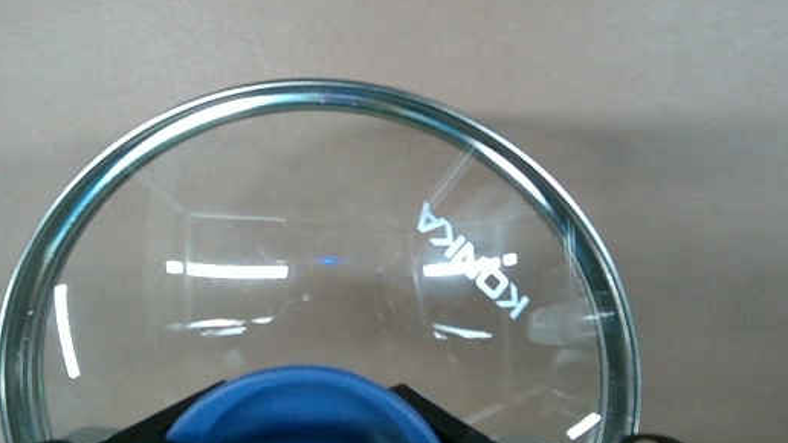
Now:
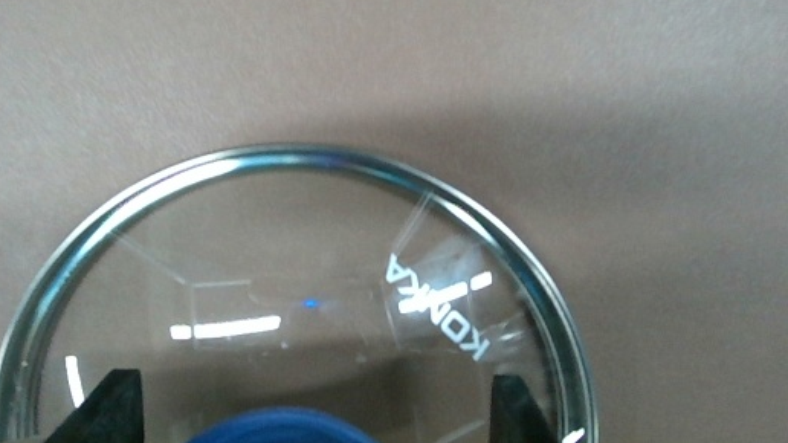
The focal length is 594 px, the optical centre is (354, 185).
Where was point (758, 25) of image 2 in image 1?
[666, 39]
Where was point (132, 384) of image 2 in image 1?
on the gripper
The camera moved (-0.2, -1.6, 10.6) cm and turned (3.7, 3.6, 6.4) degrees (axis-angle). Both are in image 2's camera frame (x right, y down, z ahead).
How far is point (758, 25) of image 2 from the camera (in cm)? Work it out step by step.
In image 1: (666, 39)
Lens distortion: small
Corrected for the turn = (666, 39) rotated by (-3.7, -3.6, -6.4) degrees = (601, 52)
Shift in x = 601 - 758 = -157 px
Pixels from centre = 601 - 354 = 247 px
Depth = (focal length * move right - pixels from centre * move ahead) / shift = (594 * (-0.2) - 247 * 10.6) / (-157) = (-118.8 - 2618.2) / (-157) = -2737 / (-157) = 17.4 cm
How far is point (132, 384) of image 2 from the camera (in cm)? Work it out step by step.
In image 1: it moves with the camera, so can't triangulate
Depth ≈ 14.4 cm
